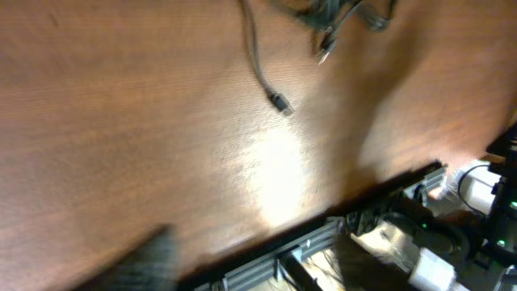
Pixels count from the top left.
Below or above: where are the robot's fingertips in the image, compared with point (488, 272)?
above
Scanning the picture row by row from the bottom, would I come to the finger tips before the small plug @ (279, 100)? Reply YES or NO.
YES
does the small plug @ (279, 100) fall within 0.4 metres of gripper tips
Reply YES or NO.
YES
